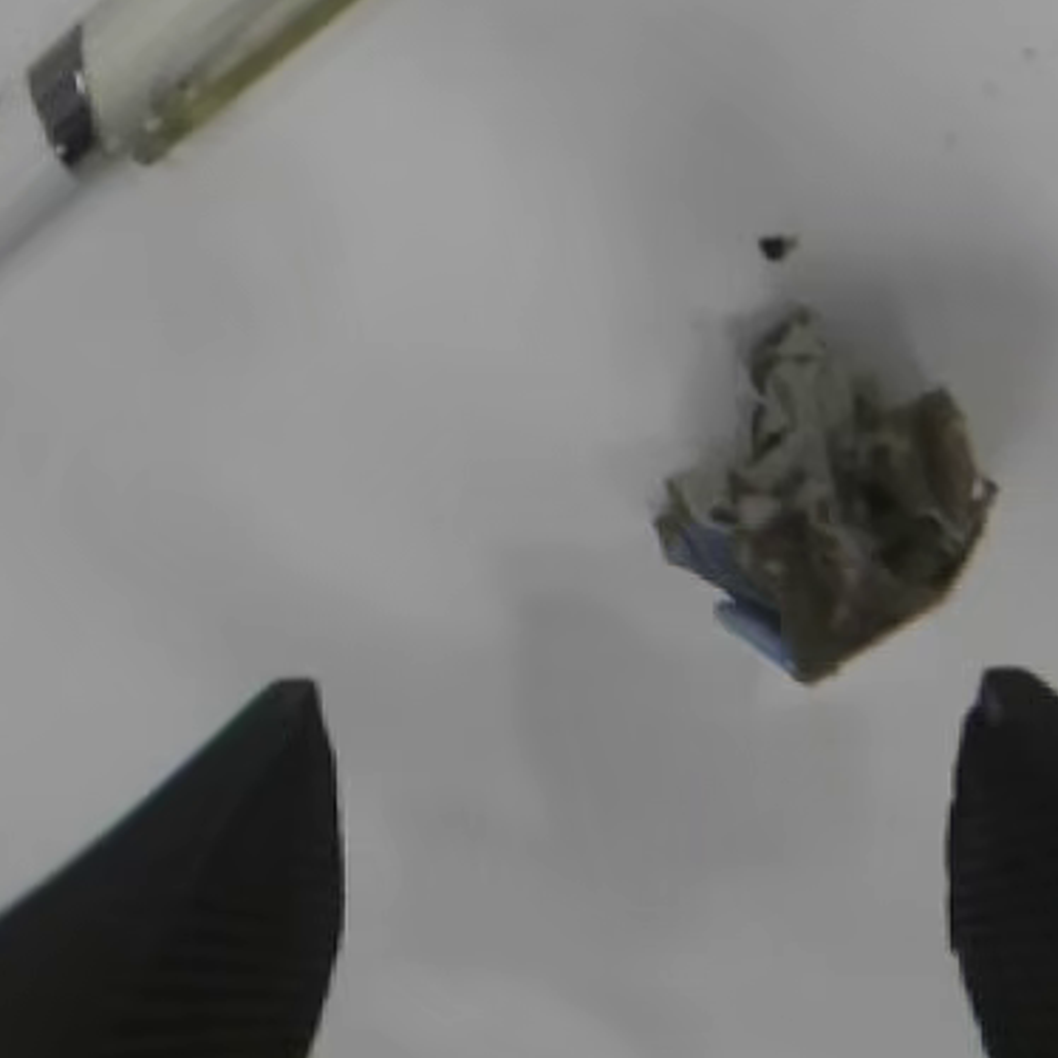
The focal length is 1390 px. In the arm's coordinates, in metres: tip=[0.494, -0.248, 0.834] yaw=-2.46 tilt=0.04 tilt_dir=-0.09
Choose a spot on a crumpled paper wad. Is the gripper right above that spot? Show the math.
Crumpled paper wad: at (830, 521)
Going straight down, the gripper lands at: (640, 482)
Error right in the picture ≈ 0.019 m
Error up in the picture ≈ 0.008 m (as if seen from straight overhead; perspective puts the point's pixel below the landing spot)
Picture right, in the arm's axes = (cos(yaw), sin(yaw)) = (cos(-2.46), sin(-2.46)) = (-0.777, -0.630)
Picture up, in the arm's axes = (-sin(yaw), cos(yaw)) = (0.630, -0.777)
Move = error right · picture right + error up · picture up = 0.019 · (-0.777, -0.630) + 0.008 · (0.630, -0.777) = (-0.010, -0.018) m
Goal = tip + move = (0.494, -0.248) + (-0.010, -0.018) = (0.484, -0.266) m
Length of the move = √((-0.010)² + (-0.018)²) = 0.021 m
Lined up (within 0.02 m)? 0.021 ≥ 0.02, so no
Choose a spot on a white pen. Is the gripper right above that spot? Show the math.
White pen: at (111, 69)
Going straight down, the gripper lands at: (640, 482)
Error right in the picture ≈ -0.053 m
Error up in the picture ≈ 0.048 m
Picture right, in the arm's axes = (cos(yaw), sin(yaw)) = (cos(-2.46), sin(-2.46)) = (-0.777, -0.630)
Picture up, in the arm's axes = (-sin(yaw), cos(yaw)) = (0.630, -0.777)
Move = error right · picture right + error up · picture up = -0.053 · (-0.777, -0.630) + 0.048 · (0.630, -0.777) = (0.071, -0.004) m
Goal = tip + move = (0.494, -0.248) + (0.071, -0.004) = (0.565, -0.252) m
Length of the move = √(0.071² + (-0.004)²) = 0.071 m
Lined up (within 0.02 m)? 0.071 ≥ 0.02, so no
